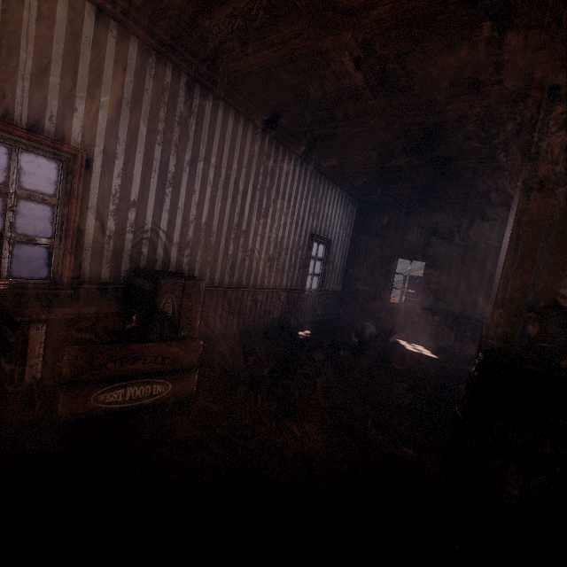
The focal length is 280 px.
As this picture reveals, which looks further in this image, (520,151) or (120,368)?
(520,151)

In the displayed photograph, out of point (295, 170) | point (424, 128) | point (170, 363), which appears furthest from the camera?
point (295, 170)

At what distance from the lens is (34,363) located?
8.06 ft

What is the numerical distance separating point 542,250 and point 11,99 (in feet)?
16.8

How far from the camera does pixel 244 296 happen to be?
18.1 ft

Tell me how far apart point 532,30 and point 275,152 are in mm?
3813

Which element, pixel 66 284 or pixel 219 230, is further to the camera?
pixel 219 230

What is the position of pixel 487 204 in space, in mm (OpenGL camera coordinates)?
(5056, 1963, -7020)

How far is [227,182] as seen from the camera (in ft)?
15.5

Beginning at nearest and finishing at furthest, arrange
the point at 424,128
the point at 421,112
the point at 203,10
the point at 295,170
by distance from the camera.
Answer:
the point at 203,10
the point at 421,112
the point at 424,128
the point at 295,170

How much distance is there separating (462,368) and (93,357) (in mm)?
6221

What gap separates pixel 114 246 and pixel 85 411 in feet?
6.62

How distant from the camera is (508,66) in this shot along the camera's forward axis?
3008 millimetres

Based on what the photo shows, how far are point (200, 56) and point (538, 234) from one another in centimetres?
444

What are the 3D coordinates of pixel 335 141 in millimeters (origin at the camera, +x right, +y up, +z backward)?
(1003, 2753, -5488)

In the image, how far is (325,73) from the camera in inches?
143

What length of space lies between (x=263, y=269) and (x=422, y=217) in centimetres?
496

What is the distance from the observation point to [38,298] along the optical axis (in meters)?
2.97

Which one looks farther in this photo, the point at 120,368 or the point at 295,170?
the point at 295,170

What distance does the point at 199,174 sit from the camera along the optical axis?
14.0 feet

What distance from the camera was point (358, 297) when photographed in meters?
8.83

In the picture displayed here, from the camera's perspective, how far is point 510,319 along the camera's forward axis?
282 cm

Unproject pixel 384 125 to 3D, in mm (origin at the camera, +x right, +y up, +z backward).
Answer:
(1646, 2567, -4602)
